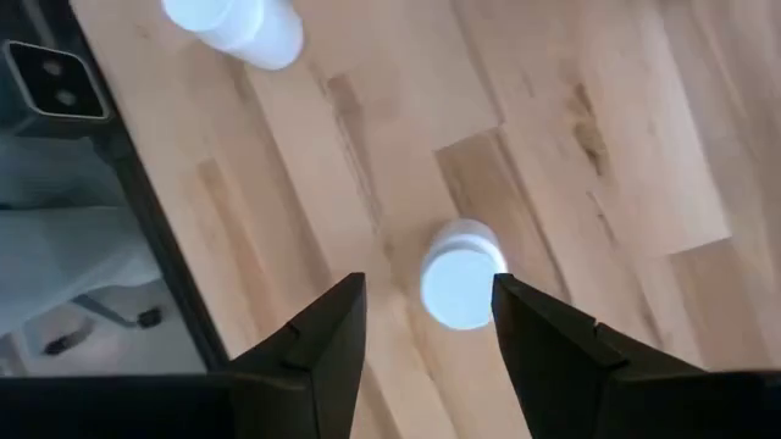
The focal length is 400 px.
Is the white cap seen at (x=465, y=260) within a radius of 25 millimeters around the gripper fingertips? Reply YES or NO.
NO

